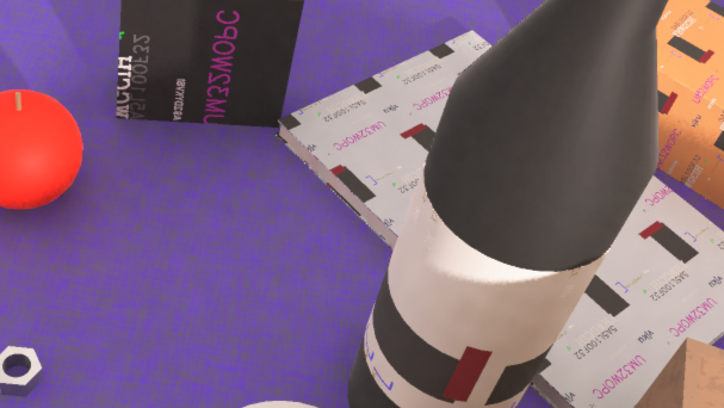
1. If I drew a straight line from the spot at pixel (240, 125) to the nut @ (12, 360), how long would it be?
20.1 centimeters
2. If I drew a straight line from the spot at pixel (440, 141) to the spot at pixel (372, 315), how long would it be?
11.5 centimeters
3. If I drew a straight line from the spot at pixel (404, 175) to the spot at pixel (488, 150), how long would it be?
24.0 centimeters
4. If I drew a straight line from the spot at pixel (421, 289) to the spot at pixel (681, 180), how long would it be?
30.0 centimeters
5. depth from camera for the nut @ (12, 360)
47.0 centimeters
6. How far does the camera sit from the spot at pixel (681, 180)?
64.9 centimeters
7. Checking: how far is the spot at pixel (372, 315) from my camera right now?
46.2 centimeters
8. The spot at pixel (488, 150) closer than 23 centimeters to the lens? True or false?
false
